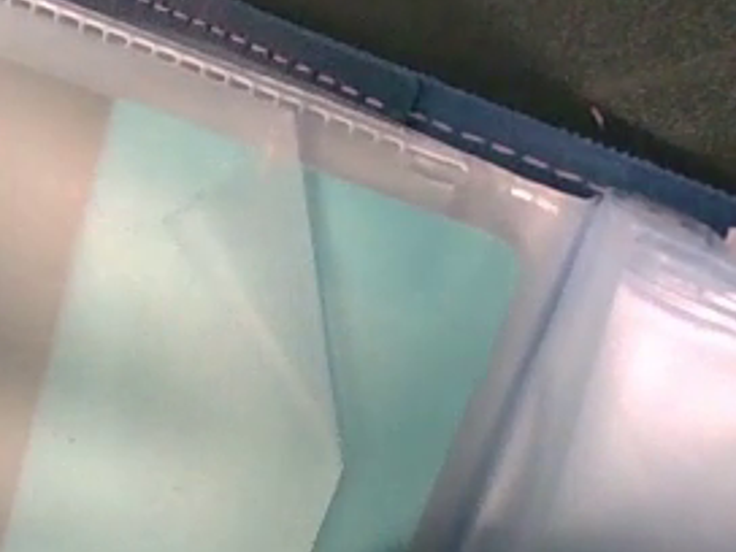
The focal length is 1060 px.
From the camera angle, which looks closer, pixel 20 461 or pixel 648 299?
pixel 648 299

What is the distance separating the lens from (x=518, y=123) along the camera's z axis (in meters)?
0.091

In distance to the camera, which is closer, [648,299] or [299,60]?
[648,299]

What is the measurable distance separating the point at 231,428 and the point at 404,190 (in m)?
0.025

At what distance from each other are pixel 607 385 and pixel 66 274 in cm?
4.6

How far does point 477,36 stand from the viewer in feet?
0.312

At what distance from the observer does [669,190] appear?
0.275ft

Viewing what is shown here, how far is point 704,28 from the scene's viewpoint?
83mm

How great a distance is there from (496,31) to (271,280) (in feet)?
0.098

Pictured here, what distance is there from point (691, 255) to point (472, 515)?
1.06 inches

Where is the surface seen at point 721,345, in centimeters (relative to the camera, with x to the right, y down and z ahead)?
(2.4, 0.5, 7.1)

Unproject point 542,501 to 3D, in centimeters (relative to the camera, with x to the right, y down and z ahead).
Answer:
(1.3, 1.7, 7.9)

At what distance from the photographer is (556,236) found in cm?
8.1

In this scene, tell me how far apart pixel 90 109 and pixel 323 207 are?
21 mm

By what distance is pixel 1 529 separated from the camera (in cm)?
9.6

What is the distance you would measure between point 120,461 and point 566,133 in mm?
48

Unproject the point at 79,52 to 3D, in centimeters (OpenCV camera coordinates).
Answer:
(-2.4, -1.8, 8.6)

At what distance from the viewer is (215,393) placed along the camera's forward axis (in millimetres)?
90

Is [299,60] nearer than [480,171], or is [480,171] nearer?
[480,171]

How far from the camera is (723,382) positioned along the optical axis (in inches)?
2.80

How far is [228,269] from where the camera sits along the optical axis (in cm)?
8.8
